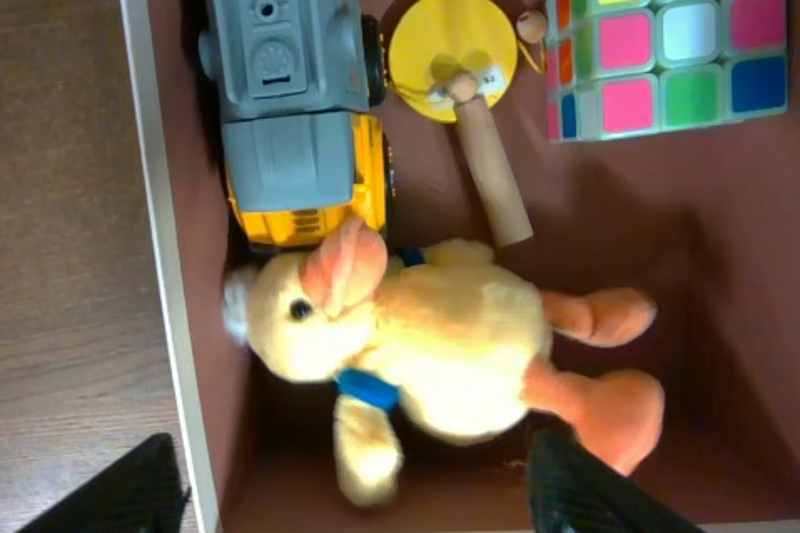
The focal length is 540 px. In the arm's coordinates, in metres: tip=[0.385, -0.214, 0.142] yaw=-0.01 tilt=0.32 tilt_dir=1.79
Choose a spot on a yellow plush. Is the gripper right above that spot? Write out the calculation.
Yellow plush: at (443, 324)
Spot straight below the gripper: (378, 323)
Offset right in the image: about 0.023 m
Offset up in the image: about 0.000 m
Image right, in the arm's axes = (cos(yaw), sin(yaw)) = (cos(-0.01), sin(-0.01)) = (1.000, -0.010)
Image up, in the arm's axes = (-sin(yaw), cos(yaw)) = (0.010, 1.000)
Move = offset right * image right + offset up * image up = 0.023 * (1.000, -0.010) + 0.000 * (0.010, 1.000) = (0.023, 0.000) m
Goal = tip + move = (0.385, -0.214) + (0.023, 0.000) = (0.408, -0.214) m
Length of the move = sqrt(0.023^2 + 0.000^2) = 0.023 m
Lined up (within 0.02 m)? 0.023 >= 0.02, so no
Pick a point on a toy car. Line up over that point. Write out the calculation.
Toy car: at (289, 42)
Spot straight below the gripper: (378, 323)
Offset right in the image: about -0.027 m
Offset up in the image: about 0.090 m
Image right, in the arm's axes = (cos(yaw), sin(yaw)) = (cos(-0.01), sin(-0.01)) = (1.000, -0.010)
Image up, in the arm's axes = (-sin(yaw), cos(yaw)) = (0.010, 1.000)
Move = offset right * image right + offset up * image up = -0.027 * (1.000, -0.010) + 0.090 * (0.010, 1.000) = (-0.026, 0.090) m
Goal = tip + move = (0.385, -0.214) + (-0.026, 0.090) = (0.359, -0.124) m
Length of the move = sqrt((-0.026)^2 + 0.090^2) = 0.094 m
Lined up before moving (within 0.02 m)? 0.094 >= 0.02, so no
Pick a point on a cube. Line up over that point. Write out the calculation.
Cube: at (687, 19)
Spot straight below the gripper: (378, 323)
Offset right in the image: about 0.093 m
Offset up in the image: about 0.100 m
Image right, in the arm's axes = (cos(yaw), sin(yaw)) = (cos(-0.01), sin(-0.01)) = (1.000, -0.010)
Image up, in the arm's axes = (-sin(yaw), cos(yaw)) = (0.010, 1.000)
Move = offset right * image right + offset up * image up = 0.093 * (1.000, -0.010) + 0.100 * (0.010, 1.000) = (0.094, 0.099) m
Goal = tip + move = (0.385, -0.214) + (0.094, 0.099) = (0.479, -0.115) m
Length of the move = sqrt(0.094^2 + 0.099^2) = 0.137 m
Lined up before moving (within 0.02 m)? 0.137 >= 0.02, so no
